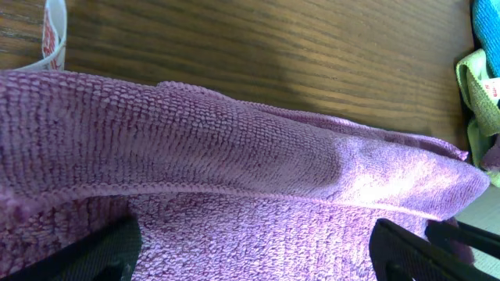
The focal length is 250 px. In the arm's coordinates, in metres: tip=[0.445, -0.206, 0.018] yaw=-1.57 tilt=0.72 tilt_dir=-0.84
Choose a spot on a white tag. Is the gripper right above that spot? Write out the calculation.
White tag: pixel (55, 12)
Going straight down, the gripper lands at: (222, 215)
Gap right in the image ≈ -0.061 m
Gap up in the image ≈ 0.076 m
Image right, in the arm's axes = (cos(yaw), sin(yaw)) = (cos(-1.57), sin(-1.57)) = (0.001, -1.000)
Image up, in the arm's axes = (-sin(yaw), cos(yaw)) = (1.000, 0.001)
Move = gap right × image right + gap up × image up = -0.061 × (0.001, -1.000) + 0.076 × (1.000, 0.001) = (0.076, 0.061) m
New position = tip + move = (0.445, -0.206) + (0.076, 0.061) = (0.521, -0.145) m
Length of the move = √(0.076² + 0.061²) = 0.097 m
Lined up (within 0.02 m)? 0.097 ≥ 0.02, so no
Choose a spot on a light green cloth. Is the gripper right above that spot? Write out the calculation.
Light green cloth: pixel (483, 128)
Going straight down, the gripper lands at: (222, 215)
Gap right in the image ≈ 0.279 m
Gap up in the image ≈ 0.048 m
Image right, in the arm's axes = (cos(yaw), sin(yaw)) = (cos(-1.57), sin(-1.57)) = (0.001, -1.000)
Image up, in the arm's axes = (-sin(yaw), cos(yaw)) = (1.000, 0.001)
Move = gap right × image right + gap up × image up = 0.279 × (0.001, -1.000) + 0.048 × (1.000, 0.001) = (0.048, -0.279) m
New position = tip + move = (0.445, -0.206) + (0.048, -0.279) = (0.493, -0.485) m
Length of the move = √(0.048² + (-0.279)²) = 0.283 m
Lined up (within 0.02 m)? 0.283 ≥ 0.02, so no
